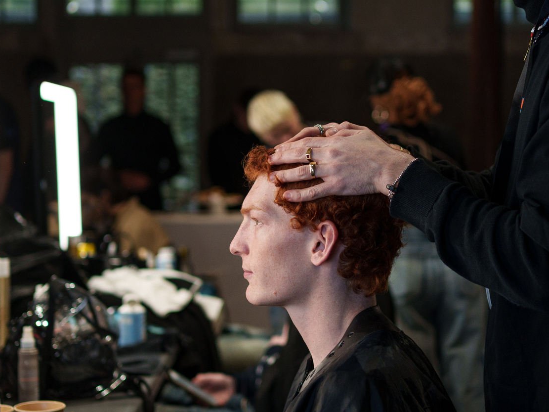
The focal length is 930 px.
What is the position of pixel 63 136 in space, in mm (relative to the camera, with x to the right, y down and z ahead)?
(-732, -239, 3168)

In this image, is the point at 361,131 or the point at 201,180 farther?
the point at 201,180

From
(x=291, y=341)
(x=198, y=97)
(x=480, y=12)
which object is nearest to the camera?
(x=291, y=341)

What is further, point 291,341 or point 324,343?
point 291,341

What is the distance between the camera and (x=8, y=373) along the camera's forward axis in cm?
202

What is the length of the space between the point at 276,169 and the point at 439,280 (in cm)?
179

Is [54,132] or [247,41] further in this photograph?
[247,41]

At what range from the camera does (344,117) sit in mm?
9582

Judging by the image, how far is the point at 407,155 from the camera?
1302mm

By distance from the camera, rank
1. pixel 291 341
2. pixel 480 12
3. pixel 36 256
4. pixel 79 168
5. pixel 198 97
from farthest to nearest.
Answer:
pixel 198 97
pixel 480 12
pixel 79 168
pixel 36 256
pixel 291 341

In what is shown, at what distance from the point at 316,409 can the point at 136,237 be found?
3.59 m

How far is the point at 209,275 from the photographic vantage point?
5.36 m

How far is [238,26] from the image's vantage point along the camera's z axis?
9.46 metres

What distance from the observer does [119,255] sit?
13.0 ft

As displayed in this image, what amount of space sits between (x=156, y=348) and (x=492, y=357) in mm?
1523

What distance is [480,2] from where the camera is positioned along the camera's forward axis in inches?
237

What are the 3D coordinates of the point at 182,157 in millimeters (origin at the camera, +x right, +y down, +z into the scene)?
(-962, -503, 9575)

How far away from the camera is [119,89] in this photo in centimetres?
938

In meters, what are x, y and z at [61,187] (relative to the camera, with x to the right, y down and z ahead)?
(-0.72, -0.06, 3.10)

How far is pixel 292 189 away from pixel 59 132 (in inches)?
75.8

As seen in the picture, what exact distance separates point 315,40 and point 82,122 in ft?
19.9

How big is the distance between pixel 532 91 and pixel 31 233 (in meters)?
2.04

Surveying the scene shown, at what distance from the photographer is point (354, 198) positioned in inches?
54.2
